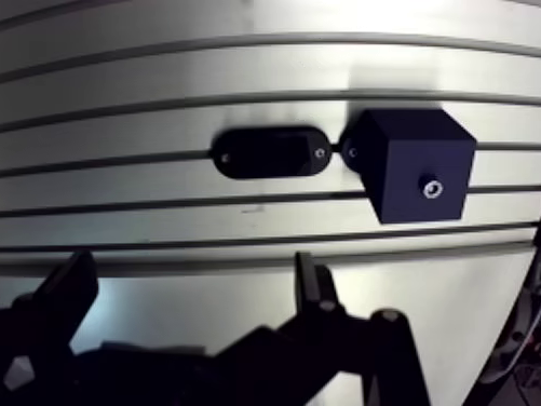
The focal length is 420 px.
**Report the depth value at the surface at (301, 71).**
I'd estimate 33.0 centimeters.

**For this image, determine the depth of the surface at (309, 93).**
It's 34.8 centimeters away.

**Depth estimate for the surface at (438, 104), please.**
Estimated at 34.6 centimeters.

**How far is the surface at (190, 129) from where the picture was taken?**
Estimated at 35.5 centimeters.

